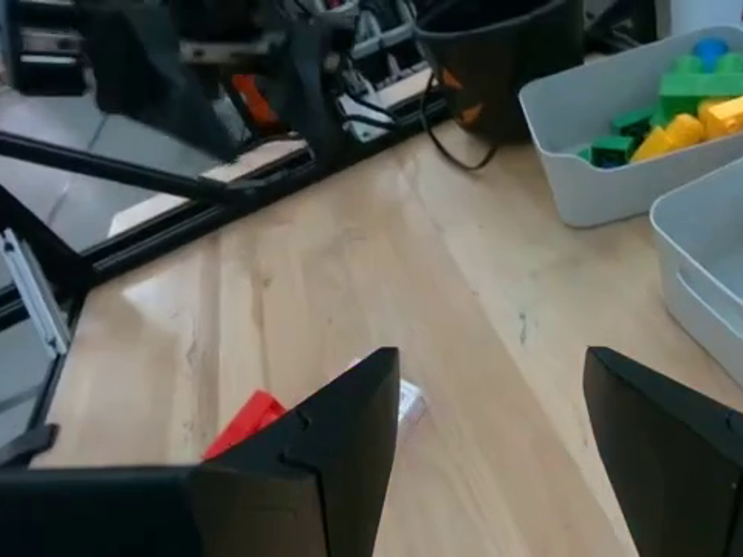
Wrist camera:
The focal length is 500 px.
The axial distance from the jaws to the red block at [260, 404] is 8 in.
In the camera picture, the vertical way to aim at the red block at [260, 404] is down.
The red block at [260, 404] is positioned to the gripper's left.
